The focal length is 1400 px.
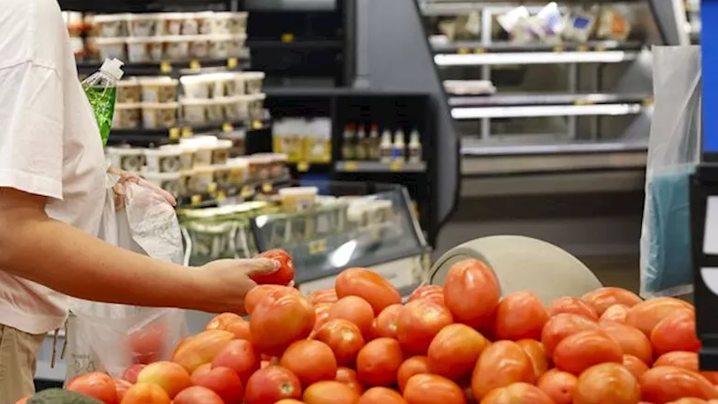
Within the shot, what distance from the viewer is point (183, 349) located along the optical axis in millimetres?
2101

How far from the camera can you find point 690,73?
2.38 metres

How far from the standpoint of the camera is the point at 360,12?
9.61m

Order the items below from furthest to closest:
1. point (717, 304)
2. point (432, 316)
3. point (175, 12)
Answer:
point (175, 12) → point (432, 316) → point (717, 304)

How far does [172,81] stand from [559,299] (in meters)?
4.31

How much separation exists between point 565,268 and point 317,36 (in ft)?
26.7

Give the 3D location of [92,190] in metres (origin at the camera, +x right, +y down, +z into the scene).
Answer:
(-0.42, -0.02, 2.22)

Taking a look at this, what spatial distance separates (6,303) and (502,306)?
83 cm

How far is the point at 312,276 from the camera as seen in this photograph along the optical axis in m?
5.43

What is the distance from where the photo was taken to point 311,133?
8.80 metres

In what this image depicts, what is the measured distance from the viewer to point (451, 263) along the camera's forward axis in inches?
95.7

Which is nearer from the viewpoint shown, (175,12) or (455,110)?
(175,12)

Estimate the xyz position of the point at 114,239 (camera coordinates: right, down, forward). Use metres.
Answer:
(-0.44, 0.07, 2.50)

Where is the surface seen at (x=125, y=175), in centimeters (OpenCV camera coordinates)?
(-45, -5, 267)

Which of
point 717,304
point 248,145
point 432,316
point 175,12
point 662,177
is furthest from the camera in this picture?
point 248,145

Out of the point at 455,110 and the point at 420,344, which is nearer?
the point at 420,344

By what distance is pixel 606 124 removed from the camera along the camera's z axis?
9216 millimetres

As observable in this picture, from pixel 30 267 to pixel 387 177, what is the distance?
689cm

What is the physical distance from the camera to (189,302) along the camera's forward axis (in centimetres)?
215

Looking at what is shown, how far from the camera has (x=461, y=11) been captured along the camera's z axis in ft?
29.3

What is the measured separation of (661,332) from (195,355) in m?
0.68

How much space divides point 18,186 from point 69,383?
1.08 feet

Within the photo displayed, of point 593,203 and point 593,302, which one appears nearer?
point 593,302
